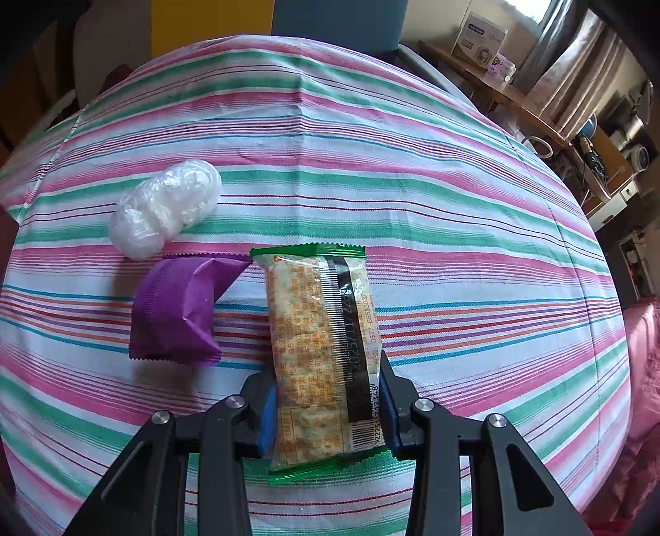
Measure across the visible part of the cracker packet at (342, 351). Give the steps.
Actual size ≈ 4.6 cm
Edge pixels: (273, 358), (381, 348)
Size in the image = √((381 − 273)² + (358 − 348)²) = 108 px
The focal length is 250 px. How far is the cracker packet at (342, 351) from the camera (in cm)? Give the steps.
Distance = focal length × actual size ÷ size in the image = 250 × 4.6 ÷ 108 = 10.6 cm
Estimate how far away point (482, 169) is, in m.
0.22
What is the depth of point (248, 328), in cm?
12.4
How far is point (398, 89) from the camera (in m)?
0.24
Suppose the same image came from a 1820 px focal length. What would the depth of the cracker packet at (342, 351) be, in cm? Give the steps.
Distance = focal length × actual size ÷ size in the image = 1820 × 4.6 ÷ 108 = 77.5 cm
